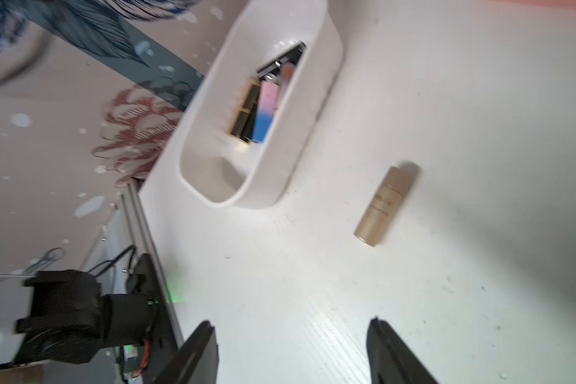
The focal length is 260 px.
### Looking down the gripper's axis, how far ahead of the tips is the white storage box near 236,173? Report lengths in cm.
27

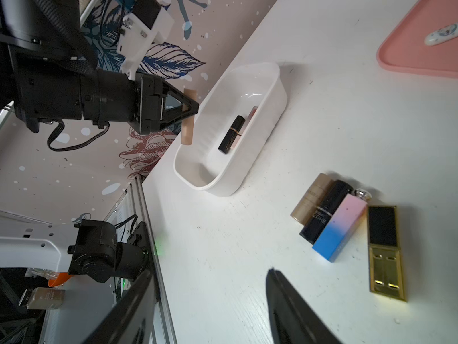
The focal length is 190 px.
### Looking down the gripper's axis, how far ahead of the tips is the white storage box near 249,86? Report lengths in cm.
39

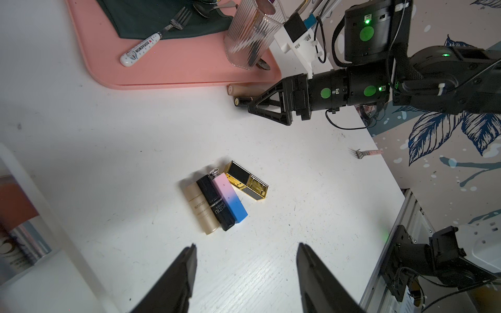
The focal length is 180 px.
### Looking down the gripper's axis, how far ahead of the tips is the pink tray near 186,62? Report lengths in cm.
29

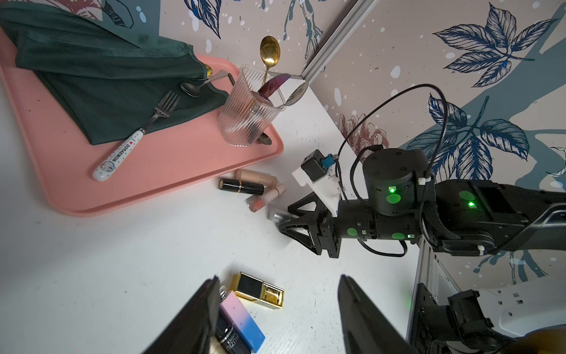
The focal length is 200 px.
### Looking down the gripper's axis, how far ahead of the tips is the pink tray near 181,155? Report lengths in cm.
23

